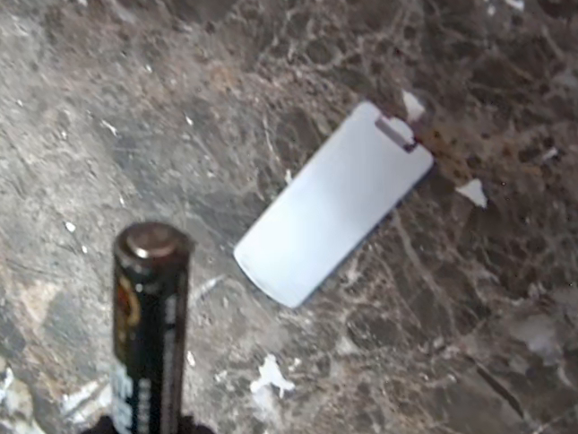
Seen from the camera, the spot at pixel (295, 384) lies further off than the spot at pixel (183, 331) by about 116 millimeters.
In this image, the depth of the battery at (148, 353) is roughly 85 millimeters.
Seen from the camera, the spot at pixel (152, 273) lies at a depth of 82 millimeters.
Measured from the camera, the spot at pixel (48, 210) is 192 millimeters away.
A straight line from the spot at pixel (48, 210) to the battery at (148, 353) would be 124 millimeters long.
